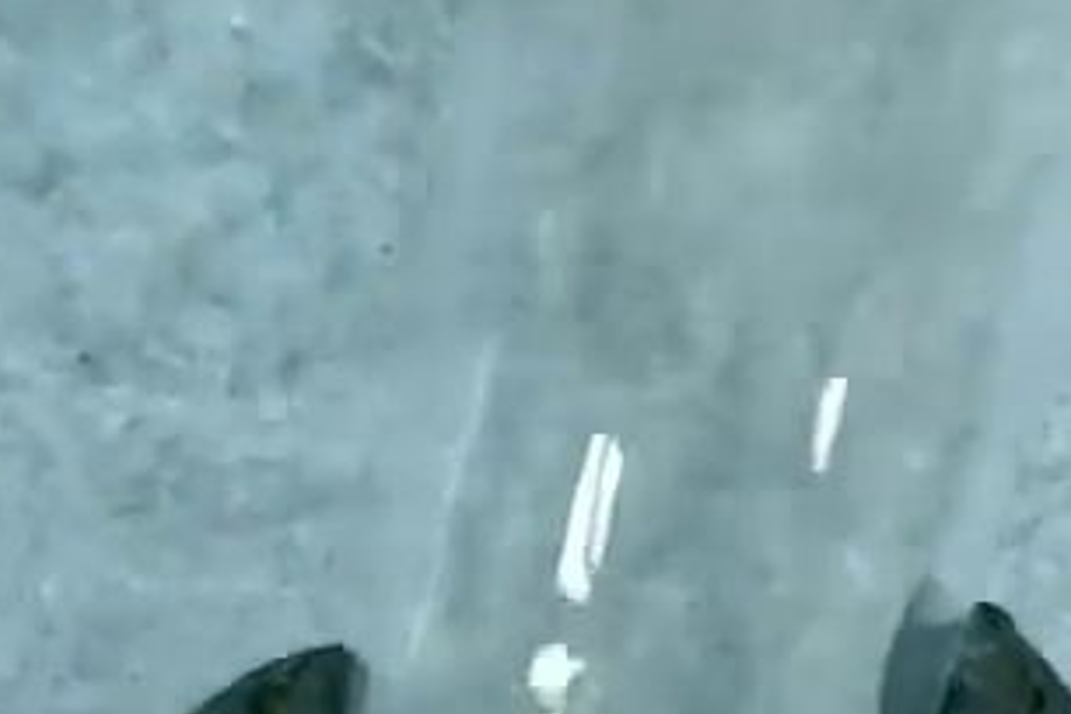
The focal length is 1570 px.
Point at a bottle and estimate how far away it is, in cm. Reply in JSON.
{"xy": [806, 71], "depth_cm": 11.8}
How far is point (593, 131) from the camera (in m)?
0.12
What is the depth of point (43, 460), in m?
0.14
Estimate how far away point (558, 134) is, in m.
0.12
